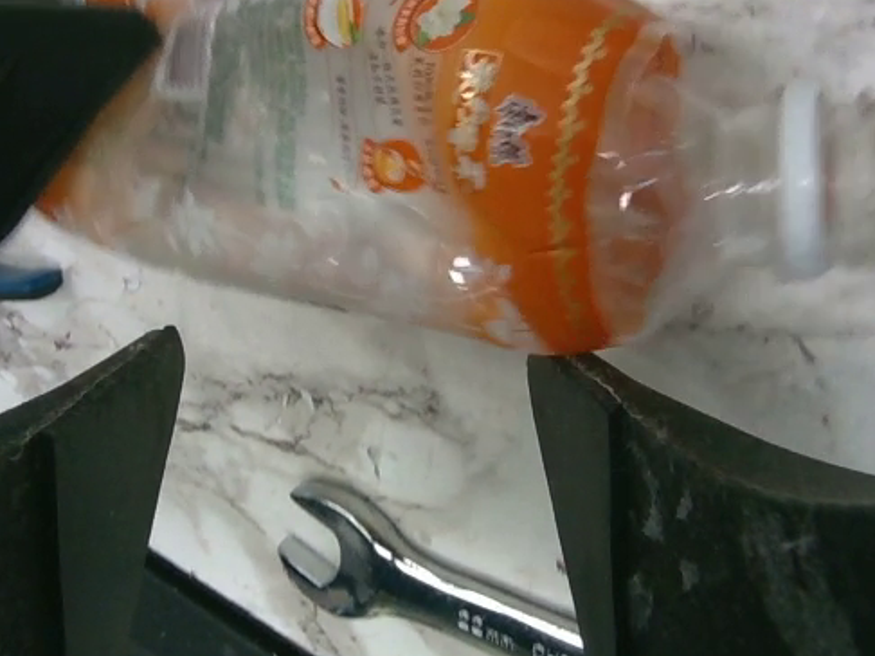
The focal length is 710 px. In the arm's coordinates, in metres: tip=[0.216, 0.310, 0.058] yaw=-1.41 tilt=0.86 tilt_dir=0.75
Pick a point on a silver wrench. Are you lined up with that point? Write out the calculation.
Silver wrench: pixel (384, 575)
Spot straight below the gripper: (450, 302)
Error right in the picture ~ -0.020 m
Error up in the picture ~ -0.085 m
Picture right, in the arm's axes = (cos(yaw), sin(yaw)) = (cos(-1.41), sin(-1.41)) = (0.160, -0.987)
Picture up, in the arm's axes = (-sin(yaw), cos(yaw)) = (0.987, 0.160)
Move = error right * picture right + error up * picture up = -0.020 * (0.160, -0.987) + (-0.085) * (0.987, 0.160) = (-0.087, 0.006) m
Target = tip + move = (0.216, 0.310) + (-0.087, 0.006) = (0.129, 0.316) m
Length of the move = sqrt((-0.087)**2 + 0.006**2) = 0.087 m
Lined up (within 0.02 m)? 0.087 >= 0.02, so no
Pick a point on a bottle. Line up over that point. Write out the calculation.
Bottle: pixel (476, 150)
Spot straight below the gripper: (450, 302)
Error right in the picture ~ 0.034 m
Error up in the picture ~ 0.042 m
Picture right, in the arm's axes = (cos(yaw), sin(yaw)) = (cos(-1.41), sin(-1.41)) = (0.160, -0.987)
Picture up, in the arm's axes = (-sin(yaw), cos(yaw)) = (0.987, 0.160)
Move = error right * picture right + error up * picture up = 0.034 * (0.160, -0.987) + 0.042 * (0.987, 0.160) = (0.047, -0.027) m
Target = tip + move = (0.216, 0.310) + (0.047, -0.027) = (0.263, 0.283) m
Length of the move = sqrt(0.047**2 + (-0.027)**2) = 0.054 m
Lined up to begin with (within 0.02 m)? 0.054 >= 0.02, so no
